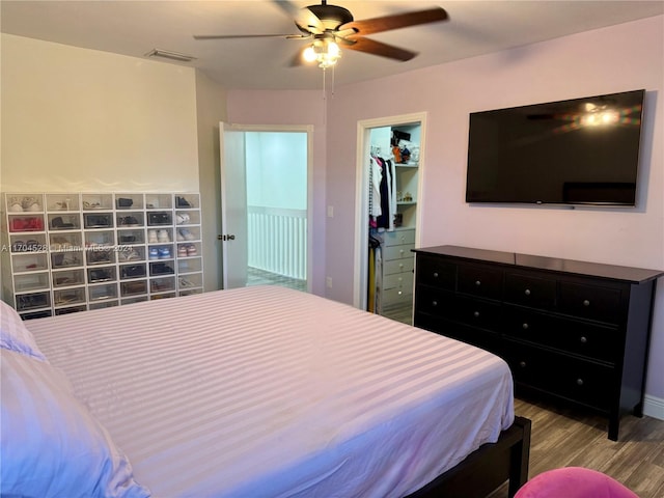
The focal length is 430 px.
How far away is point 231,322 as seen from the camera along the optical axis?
2242mm

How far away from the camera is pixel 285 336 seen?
6.66 feet

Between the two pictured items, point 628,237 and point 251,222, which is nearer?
point 628,237

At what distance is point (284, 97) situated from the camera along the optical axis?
176 inches

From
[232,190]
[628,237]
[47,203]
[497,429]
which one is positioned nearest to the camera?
[497,429]

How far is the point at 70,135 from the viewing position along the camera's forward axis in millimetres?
3268

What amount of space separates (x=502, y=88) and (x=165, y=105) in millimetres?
2736

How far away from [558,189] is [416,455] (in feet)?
7.15

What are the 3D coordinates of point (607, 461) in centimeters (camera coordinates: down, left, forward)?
(107, -139, 217)

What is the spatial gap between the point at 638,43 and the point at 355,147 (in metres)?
2.34

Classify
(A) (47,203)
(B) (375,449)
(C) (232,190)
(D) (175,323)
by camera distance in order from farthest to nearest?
(C) (232,190) → (A) (47,203) → (D) (175,323) → (B) (375,449)

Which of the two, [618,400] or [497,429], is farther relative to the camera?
[618,400]

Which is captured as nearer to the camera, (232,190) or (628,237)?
(628,237)

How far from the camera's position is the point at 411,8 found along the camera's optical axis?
2465 mm

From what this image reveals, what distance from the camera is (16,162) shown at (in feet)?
9.96

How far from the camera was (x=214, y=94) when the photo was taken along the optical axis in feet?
13.7

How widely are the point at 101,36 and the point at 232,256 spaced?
6.91ft

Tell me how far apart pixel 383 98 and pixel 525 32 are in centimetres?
144

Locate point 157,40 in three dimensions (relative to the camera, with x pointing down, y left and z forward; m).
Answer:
(-1.46, 1.23, 3.03)

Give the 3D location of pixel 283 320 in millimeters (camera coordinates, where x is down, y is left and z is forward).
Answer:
(377, 256, 2287)

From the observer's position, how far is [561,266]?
2590 millimetres

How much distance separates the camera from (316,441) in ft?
3.99

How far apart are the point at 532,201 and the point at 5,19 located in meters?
3.59
